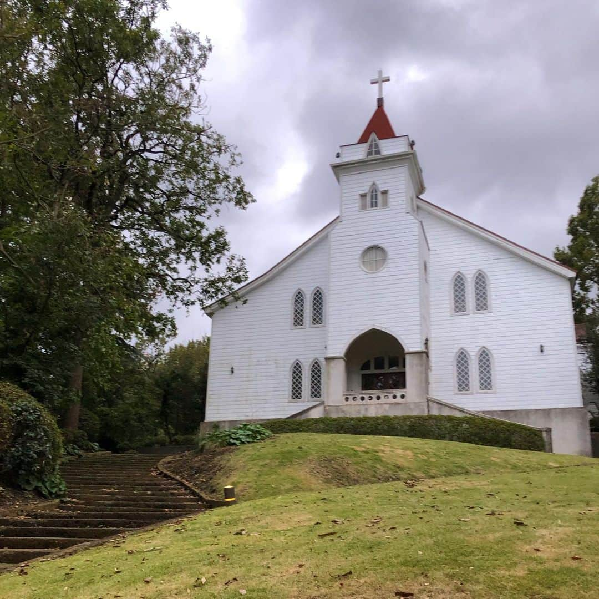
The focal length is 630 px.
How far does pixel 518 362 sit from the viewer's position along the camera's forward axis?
26703 mm

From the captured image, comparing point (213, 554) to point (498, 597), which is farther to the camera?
point (213, 554)

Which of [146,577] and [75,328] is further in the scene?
[75,328]

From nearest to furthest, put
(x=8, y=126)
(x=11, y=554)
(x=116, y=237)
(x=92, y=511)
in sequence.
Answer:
(x=11, y=554) < (x=92, y=511) < (x=8, y=126) < (x=116, y=237)

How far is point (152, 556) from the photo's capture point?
8.84m

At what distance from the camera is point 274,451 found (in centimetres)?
1656

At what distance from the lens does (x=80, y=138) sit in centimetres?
2281

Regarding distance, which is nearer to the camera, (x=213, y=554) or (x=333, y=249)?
(x=213, y=554)

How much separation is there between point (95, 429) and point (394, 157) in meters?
19.3

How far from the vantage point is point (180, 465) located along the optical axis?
59.9 feet

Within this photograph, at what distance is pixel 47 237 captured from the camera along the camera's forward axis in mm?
17453

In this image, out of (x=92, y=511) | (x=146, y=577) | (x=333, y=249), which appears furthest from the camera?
(x=333, y=249)

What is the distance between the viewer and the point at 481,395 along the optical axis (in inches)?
1063

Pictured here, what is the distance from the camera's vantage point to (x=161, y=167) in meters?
26.4

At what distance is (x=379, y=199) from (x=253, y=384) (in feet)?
34.7

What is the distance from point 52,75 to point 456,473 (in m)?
18.9

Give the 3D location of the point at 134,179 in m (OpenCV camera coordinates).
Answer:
(-6.76, -4.90, 25.98)

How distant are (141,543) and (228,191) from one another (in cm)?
1954

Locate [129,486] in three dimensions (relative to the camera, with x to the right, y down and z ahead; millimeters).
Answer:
(-4198, 4609, 15656)

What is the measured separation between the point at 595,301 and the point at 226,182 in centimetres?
2196

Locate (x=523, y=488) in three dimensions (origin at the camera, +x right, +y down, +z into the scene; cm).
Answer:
(443, 373, 1251)

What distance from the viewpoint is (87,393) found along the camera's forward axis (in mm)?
31203

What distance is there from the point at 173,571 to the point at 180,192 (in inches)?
830
